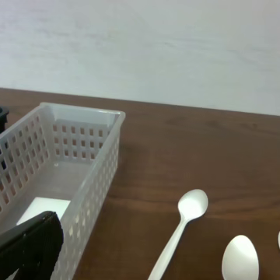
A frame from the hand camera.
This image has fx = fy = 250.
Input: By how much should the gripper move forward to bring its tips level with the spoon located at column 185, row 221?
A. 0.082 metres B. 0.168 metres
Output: B.
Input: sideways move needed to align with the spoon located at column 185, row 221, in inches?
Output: right: 0.5 inches
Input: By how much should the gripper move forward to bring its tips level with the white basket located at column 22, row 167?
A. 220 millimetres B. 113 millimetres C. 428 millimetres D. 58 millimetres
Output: A.
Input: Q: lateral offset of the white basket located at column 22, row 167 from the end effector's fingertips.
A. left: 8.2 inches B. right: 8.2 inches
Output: A.
